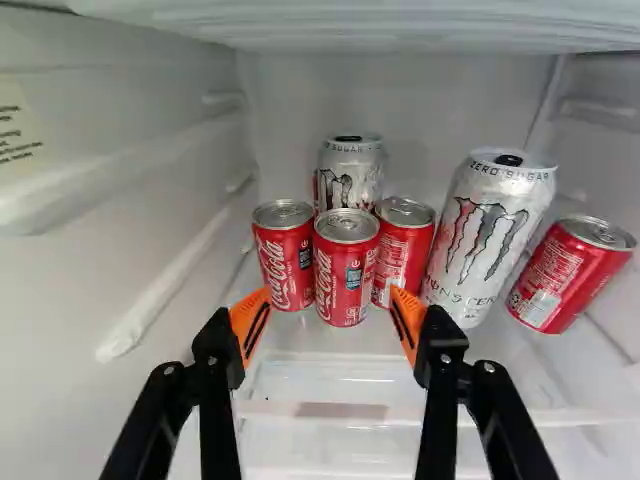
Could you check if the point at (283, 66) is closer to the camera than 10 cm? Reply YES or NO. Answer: NO
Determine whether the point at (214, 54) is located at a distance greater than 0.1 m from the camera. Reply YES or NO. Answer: YES
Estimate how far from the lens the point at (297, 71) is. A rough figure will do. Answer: 28 cm
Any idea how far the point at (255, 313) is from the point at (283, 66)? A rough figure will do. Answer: 29 cm
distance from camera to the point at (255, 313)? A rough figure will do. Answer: 16 cm
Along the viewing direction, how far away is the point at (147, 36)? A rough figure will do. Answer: 14 cm
